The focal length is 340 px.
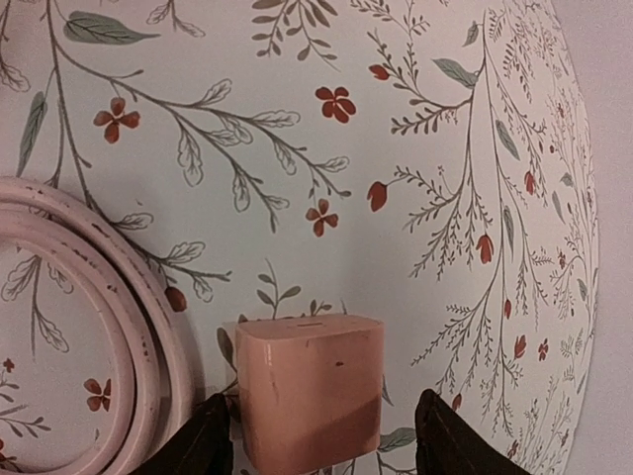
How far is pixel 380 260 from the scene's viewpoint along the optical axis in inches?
5.01

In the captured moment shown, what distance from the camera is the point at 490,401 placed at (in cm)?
15.9

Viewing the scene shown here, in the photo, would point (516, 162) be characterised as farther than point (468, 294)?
Yes

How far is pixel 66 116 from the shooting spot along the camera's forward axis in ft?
0.258

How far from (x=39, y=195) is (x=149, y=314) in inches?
1.85

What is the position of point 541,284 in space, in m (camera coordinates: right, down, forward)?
(0.150, 0.033, 0.191)

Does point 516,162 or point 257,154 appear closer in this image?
point 257,154

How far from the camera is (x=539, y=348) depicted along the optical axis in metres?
0.189

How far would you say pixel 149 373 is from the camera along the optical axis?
3.25 inches

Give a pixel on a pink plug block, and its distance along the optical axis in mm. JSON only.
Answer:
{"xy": [309, 387], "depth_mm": 82}

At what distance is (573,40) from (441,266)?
1.321 feet

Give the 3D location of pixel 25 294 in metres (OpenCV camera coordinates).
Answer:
(-0.084, 0.017, 0.070)

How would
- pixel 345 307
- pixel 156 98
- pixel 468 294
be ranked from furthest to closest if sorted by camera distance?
pixel 468 294 → pixel 345 307 → pixel 156 98

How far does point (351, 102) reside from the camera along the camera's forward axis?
12.7 cm

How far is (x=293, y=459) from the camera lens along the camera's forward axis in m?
0.078

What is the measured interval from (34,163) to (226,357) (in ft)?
0.277

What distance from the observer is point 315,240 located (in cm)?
11.5
